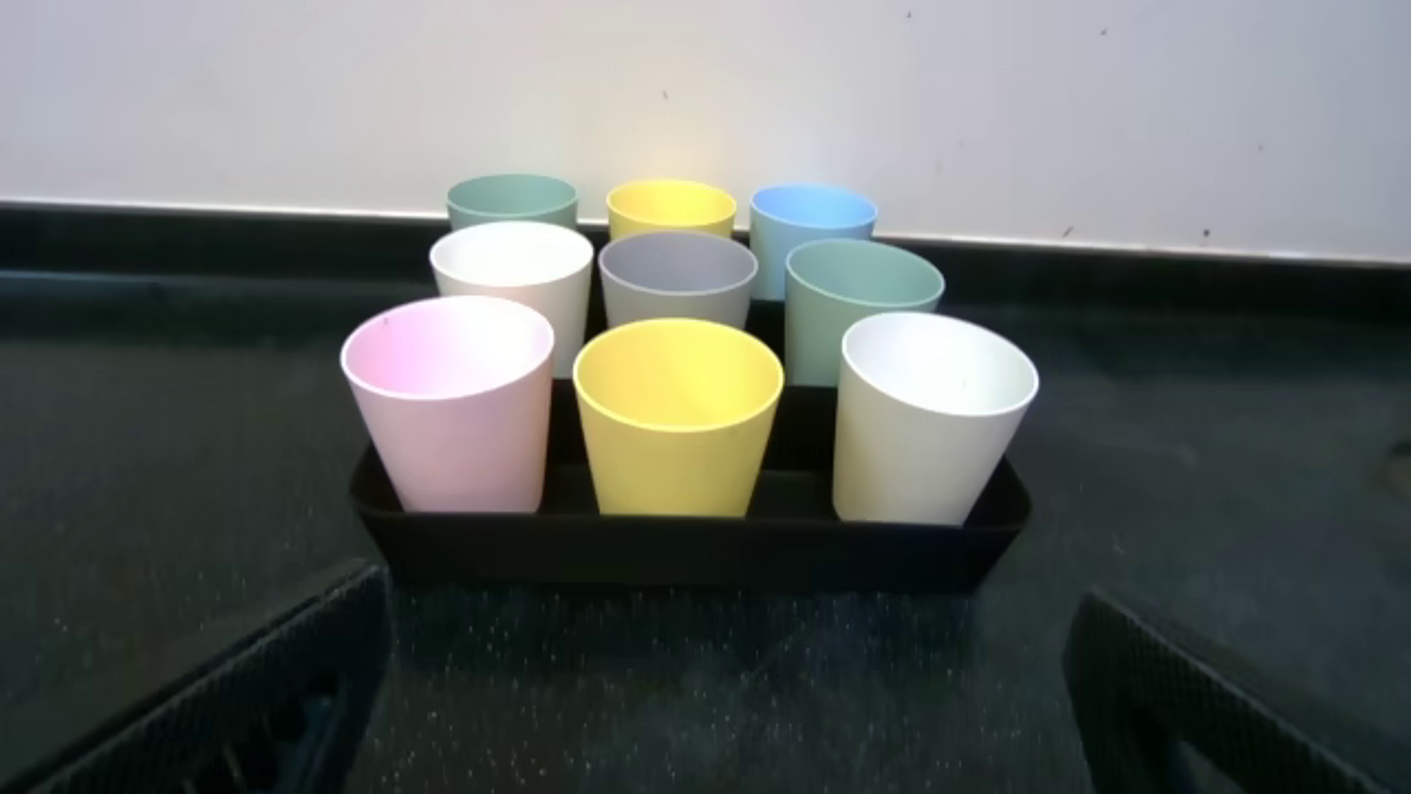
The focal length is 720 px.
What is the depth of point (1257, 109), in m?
0.448
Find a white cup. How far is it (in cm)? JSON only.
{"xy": [938, 387], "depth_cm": 29.7}
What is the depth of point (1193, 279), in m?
0.497
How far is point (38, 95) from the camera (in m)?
0.431
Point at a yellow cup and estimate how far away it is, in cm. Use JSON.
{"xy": [677, 378], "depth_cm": 29.2}
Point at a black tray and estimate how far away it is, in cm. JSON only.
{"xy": [790, 550], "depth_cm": 26.5}
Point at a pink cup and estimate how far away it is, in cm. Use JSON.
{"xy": [448, 360], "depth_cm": 28.3}
